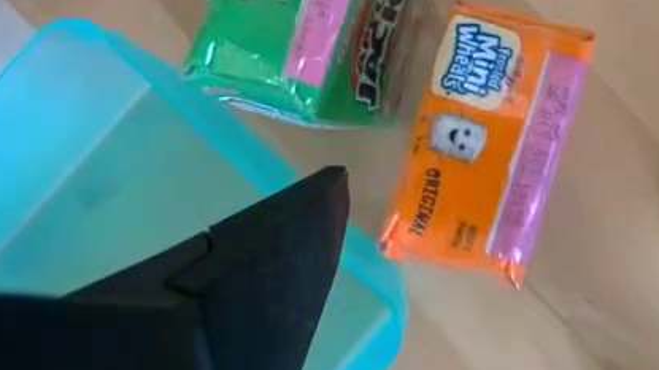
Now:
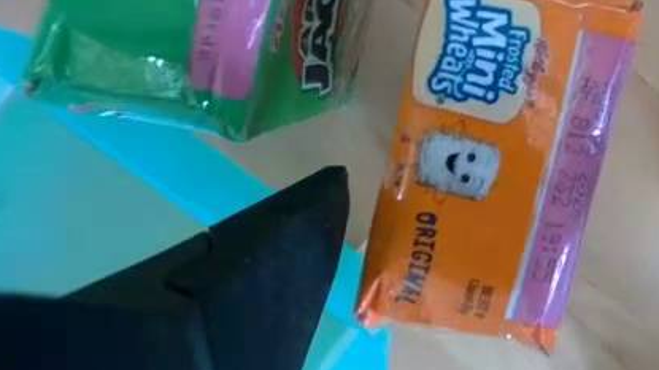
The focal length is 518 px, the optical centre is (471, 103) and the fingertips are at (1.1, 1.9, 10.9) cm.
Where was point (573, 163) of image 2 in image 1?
[538, 142]
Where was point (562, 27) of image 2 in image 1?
[535, 49]
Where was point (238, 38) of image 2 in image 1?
[319, 47]
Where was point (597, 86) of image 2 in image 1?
[558, 90]
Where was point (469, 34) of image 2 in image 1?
[470, 50]
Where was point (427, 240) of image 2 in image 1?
[433, 188]
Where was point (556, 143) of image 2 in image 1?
[526, 127]
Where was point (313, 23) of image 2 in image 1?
[368, 50]
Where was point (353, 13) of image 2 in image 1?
[399, 50]
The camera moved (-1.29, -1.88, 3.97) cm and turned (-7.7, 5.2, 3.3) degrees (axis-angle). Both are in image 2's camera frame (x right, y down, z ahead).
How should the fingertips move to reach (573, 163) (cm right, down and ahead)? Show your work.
Same point in image 1: (538, 142)
Lens distortion: small
Without the rotation = (538, 142) rotated by (7.7, -5.2, -3.3) degrees = (491, 70)
Parallax in y = 70 - 163 = -93 px
Pixels from centre = 70 - 103 = -33 px
Depth = (focal length · move down - pixels from centre · move ahead) / parallax = (518 · (-1.88) - (-33) · 3.97) / (-93) = (-973.84 - (-131.01)) / (-93) = -842.83 / (-93) = 9.1 cm
Right of the camera = (x - centre x) · depth / focal length = (573 - 471) · 9.1 / 518 = 1.8 cm
Down from the camera = (y - centre y) · depth / focal length = (163 - 103) · 9.1 / 518 = 1.1 cm
From the fingertips = (right, down, depth) - fingertips = (1.8, 1.1, 9.1) - (1.1, 1.9, 10.9) = (0.7, -0.8, -1.8) cm
Between the fingers? maybe
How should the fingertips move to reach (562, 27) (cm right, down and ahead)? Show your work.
Same point in image 1: (535, 49)
Lens distortion: small
Without the rotation = (535, 49) rotated by (7.7, -5.2, -3.3) degrees = (483, -25)
Parallax in x = 483 - 562 = -79 px
Pixels from centre = 483 - 471 = 12 px
Depth = (focal length · move right - pixels from centre · move ahead) / parallax = (518 · (-1.29) - 12 · 3.97) / (-79) = (-668.22 - 47.64) / (-79) = -715.86 / (-79) = 9.1 cm
Right of the camera = (x - centre x) · depth / focal length = (562 - 471) · 9.1 / 518 = 1.6 cm
Down from the camera = (y - centre y) · depth / focal length = (27 - 103) · 9.1 / 518 = -1.3 cm
From the fingertips = (right, down, depth) - fingertips = (1.6, -1.3, 9.1) - (1.1, 1.9, 10.9) = (0.5, -3.2, -1.8) cm
Between the fingers? no
